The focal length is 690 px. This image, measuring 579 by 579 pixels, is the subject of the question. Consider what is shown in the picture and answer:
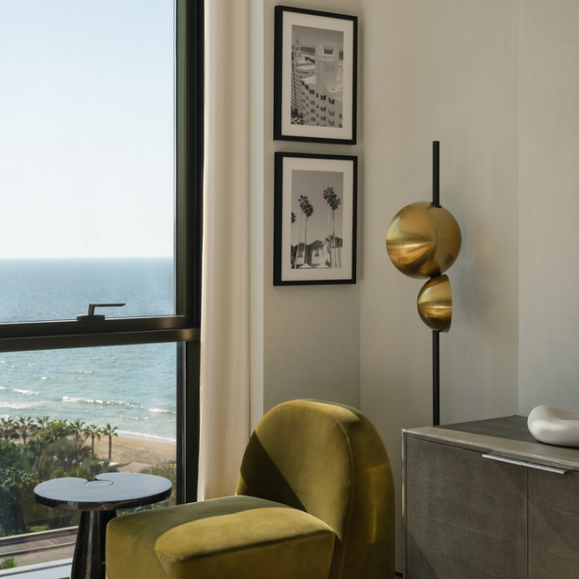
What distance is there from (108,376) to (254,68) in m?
1.42

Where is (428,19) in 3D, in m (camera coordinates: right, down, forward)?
(0.55, -1.06, 2.73)

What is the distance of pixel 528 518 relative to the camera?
1.76m

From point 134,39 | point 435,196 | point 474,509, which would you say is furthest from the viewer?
point 134,39

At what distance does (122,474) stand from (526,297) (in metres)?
1.51

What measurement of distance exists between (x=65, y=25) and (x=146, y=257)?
98cm

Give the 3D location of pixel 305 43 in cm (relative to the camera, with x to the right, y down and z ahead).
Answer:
(7, -103, 290)

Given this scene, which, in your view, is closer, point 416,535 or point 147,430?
point 416,535

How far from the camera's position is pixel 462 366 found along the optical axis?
2.60 m

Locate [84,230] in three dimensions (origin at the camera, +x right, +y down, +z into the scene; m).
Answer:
(-0.83, -0.24, 2.82)

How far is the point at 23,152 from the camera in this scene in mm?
2701

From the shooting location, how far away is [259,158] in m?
2.88

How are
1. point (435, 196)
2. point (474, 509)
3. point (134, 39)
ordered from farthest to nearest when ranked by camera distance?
point (134, 39) → point (435, 196) → point (474, 509)

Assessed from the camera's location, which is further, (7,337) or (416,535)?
(7,337)

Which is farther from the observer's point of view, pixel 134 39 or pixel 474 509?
pixel 134 39

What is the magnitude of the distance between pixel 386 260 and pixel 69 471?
5.10 feet

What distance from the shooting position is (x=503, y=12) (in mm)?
2398

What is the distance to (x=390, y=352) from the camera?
9.68 feet

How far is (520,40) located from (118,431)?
212cm

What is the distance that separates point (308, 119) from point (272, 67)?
0.84ft

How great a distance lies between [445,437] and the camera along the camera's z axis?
1.97 metres

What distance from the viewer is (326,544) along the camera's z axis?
2043 millimetres

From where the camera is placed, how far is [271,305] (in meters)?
2.89
